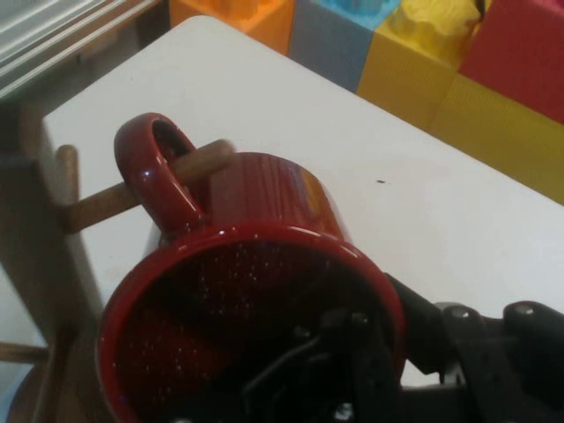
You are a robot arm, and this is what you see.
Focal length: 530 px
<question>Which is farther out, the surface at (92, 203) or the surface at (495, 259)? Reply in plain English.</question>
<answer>The more distant is the surface at (495, 259).</answer>
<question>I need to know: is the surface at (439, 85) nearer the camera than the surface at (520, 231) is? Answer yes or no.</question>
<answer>No.</answer>
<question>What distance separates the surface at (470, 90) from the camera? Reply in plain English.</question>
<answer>Estimated at 0.879 m.</answer>
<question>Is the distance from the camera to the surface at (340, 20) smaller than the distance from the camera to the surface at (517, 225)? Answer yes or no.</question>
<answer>No.</answer>
